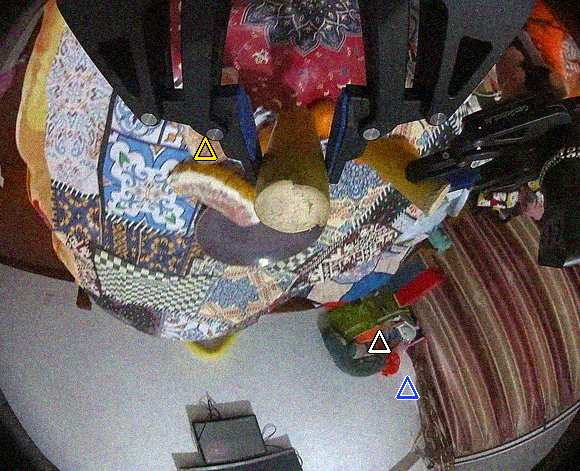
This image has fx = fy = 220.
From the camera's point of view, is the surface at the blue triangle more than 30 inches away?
Yes.

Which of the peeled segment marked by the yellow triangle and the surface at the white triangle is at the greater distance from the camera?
The surface at the white triangle.

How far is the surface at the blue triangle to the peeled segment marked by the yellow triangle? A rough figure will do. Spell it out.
Ninety-five inches.

